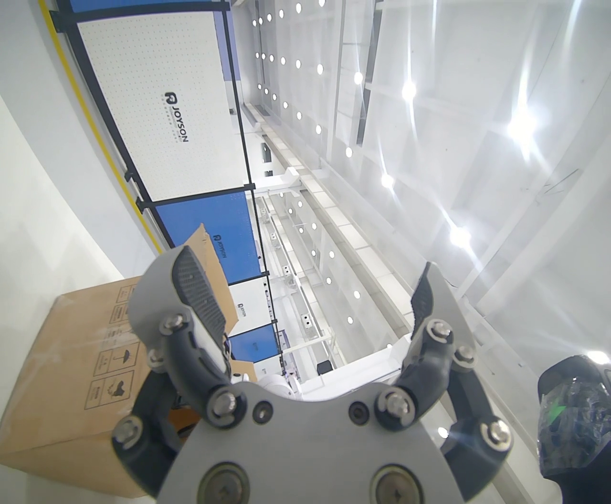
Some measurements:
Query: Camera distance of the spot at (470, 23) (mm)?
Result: 4235 mm.
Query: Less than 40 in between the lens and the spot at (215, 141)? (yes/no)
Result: No.
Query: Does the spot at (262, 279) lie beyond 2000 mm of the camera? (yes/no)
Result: Yes.
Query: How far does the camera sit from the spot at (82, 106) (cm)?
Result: 155.2 cm.
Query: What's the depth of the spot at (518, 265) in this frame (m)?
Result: 5.178 m.
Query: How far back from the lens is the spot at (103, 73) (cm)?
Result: 158.8 cm.
